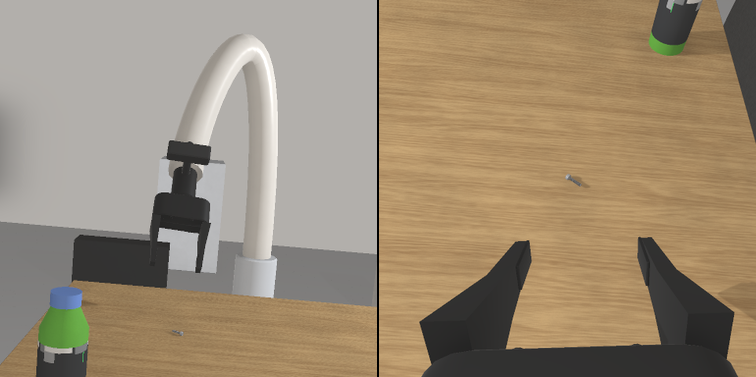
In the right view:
If I drew a straight line from the bolt located at 573,180 to the spot at 571,189, how long would it be?
=> The real-world distance between the bolt located at 573,180 and the spot at 571,189 is approximately 0.009 meters.
From where this photo was taken, how far away is the bolt located at 573,180?
=> Measured from the camera, the bolt located at 573,180 is 0.261 meters away.
Distance of the spot at 571,189 from the lens?
=> The spot at 571,189 sits 0.261 meters from the camera.
Where along the depth axis is the spot at 750,242, counting from the camera?
=> The photo places the spot at 750,242 at a depth of 0.235 meters.
Quick one: depth of the spot at 533,201?
=> The estimated depth of the spot at 533,201 from the camera is 0.256 meters.
Given 0.4 meters, is the spot at 692,228 nearer the camera than that?
=> yes
The spot at 750,242 is how far from the spot at 533,201?
=> A straight line from the spot at 533,201 to the spot at 750,242 would be 0.200 meters long.
